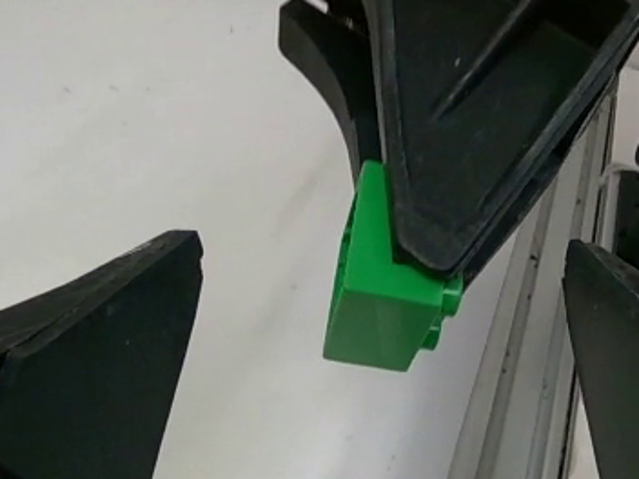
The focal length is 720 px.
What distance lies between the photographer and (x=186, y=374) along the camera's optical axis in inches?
17.68

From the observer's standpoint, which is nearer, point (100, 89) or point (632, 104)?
point (100, 89)

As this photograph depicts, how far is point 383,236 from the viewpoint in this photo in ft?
0.461

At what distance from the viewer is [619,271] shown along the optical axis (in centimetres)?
11.9

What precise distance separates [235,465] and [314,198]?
8.82 inches

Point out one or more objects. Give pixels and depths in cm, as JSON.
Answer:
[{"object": "brick", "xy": [393, 280], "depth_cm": 13.5}]

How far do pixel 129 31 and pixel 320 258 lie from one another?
338mm

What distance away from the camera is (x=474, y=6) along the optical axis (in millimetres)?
164

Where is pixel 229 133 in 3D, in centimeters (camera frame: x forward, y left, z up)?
(61.2, 7.5, 9.1)

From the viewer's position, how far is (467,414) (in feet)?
1.474

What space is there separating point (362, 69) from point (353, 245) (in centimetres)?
8.8

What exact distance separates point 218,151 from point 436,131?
46.5 cm

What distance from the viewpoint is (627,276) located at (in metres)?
0.115

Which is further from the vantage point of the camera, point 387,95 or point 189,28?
point 189,28

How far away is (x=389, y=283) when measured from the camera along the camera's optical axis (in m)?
0.135

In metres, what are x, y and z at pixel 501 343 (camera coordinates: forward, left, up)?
(0.492, -0.127, -0.072)

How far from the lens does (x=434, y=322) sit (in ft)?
0.465

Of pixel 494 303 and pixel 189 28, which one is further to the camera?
pixel 189 28
